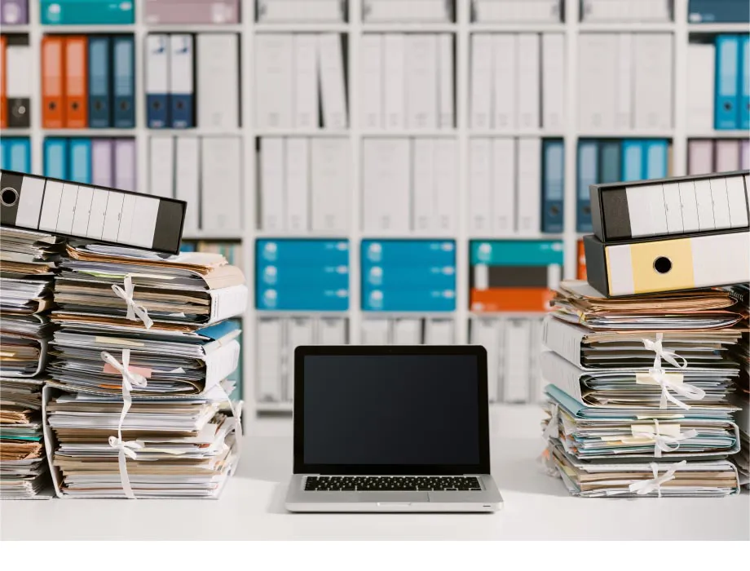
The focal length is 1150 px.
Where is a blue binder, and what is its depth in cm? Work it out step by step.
Pixel: (727, 81)
Opposite edges: (726, 128), (727, 35)
Span in pixels = sqrt((727 - 726)**2 + (128 - 35)**2) = 93 px
Real span ~ 29.1 cm
Distance from the camera = focal length * real span / span in pixels = 1150 * 29.1 / 93 = 359.8 cm
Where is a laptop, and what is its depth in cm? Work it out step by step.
Pixel: (391, 430)
Opposite edges: (295, 425), (487, 433)
Span in pixels = sqrt((487 - 295)**2 + (433 - 425)**2) = 192 px
Real span ~ 33.8 cm
Distance from the camera = focal length * real span / span in pixels = 1150 * 33.8 / 192 = 202.4 cm
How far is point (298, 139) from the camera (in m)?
3.648
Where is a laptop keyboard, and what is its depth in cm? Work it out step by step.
Pixel: (391, 484)
Opposite edges: (305, 482), (479, 485)
Span in pixels = sqrt((479 - 305)**2 + (485 - 482)**2) = 174 px
Real span ~ 30.1 cm
Distance from the camera = focal length * real span / span in pixels = 1150 * 30.1 / 174 = 198.9 cm
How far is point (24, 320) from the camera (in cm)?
198.4
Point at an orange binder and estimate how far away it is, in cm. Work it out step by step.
Pixel: (53, 82)
Opposite edges: (53, 36), (53, 128)
Span in pixels = 128 - 36 = 92 px
Real span ~ 29.4 cm
Distance from the camera = focal length * real span / span in pixels = 1150 * 29.4 / 92 = 367.5 cm
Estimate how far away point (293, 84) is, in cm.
364.4
